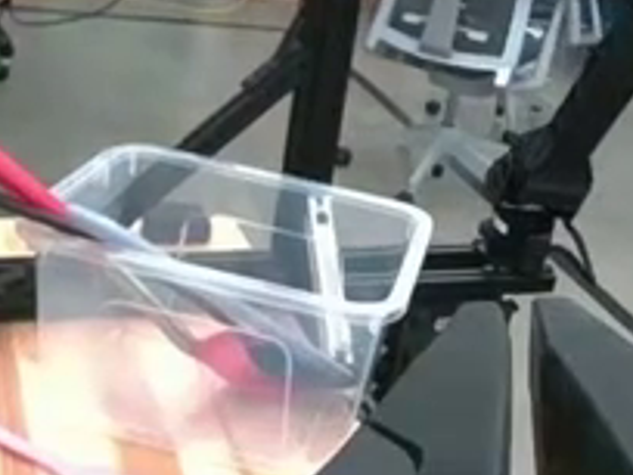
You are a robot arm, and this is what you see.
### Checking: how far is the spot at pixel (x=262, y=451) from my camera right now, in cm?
approximately 69.8cm

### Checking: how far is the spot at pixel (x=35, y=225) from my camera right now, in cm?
approximately 65.2cm

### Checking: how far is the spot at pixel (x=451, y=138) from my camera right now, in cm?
approximately 347.8cm

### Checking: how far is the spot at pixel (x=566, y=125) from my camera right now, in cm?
approximately 90.2cm

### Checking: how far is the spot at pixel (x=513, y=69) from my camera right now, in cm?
approximately 316.0cm

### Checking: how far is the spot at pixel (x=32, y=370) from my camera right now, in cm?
approximately 77.6cm

